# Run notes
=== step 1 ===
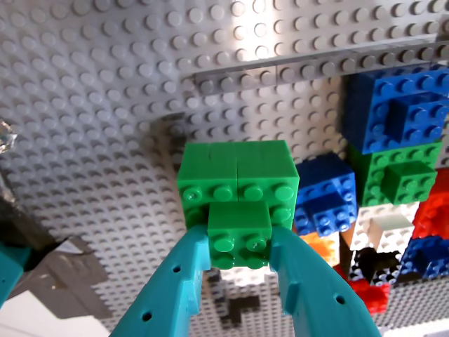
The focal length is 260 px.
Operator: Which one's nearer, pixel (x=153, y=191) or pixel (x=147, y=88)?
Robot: pixel (x=147, y=88)
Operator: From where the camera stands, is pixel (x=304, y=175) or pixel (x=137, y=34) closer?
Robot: pixel (x=137, y=34)
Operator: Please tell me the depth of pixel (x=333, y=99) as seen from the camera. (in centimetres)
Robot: ~11.9 centimeters
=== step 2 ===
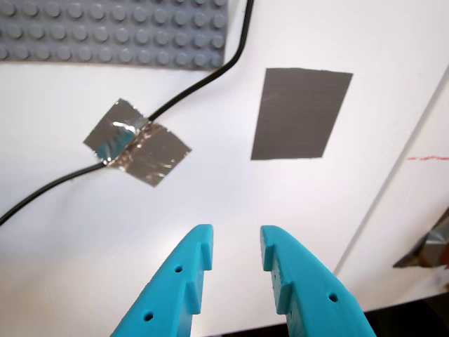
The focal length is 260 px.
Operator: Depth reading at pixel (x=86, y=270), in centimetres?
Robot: ~18.5 centimeters
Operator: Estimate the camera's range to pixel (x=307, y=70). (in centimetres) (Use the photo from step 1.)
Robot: ~10.1 centimeters
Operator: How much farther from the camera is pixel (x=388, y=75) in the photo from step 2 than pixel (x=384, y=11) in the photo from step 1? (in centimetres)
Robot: 3.8 centimeters
